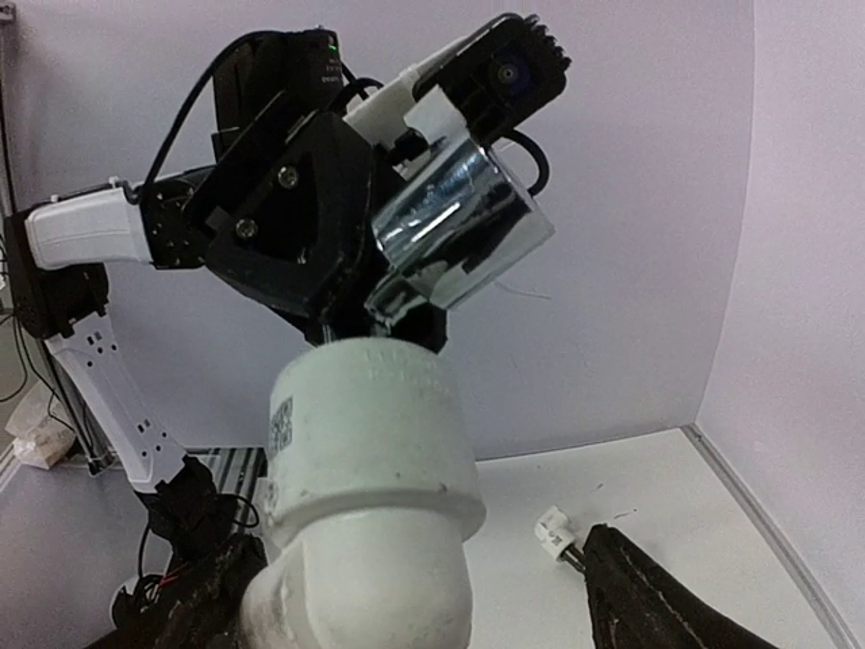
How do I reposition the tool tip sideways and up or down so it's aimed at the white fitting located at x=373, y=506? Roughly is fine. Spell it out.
one centimetre left and four centimetres up
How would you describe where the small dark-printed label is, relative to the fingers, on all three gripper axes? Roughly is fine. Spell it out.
three centimetres left, four centimetres up and zero centimetres back
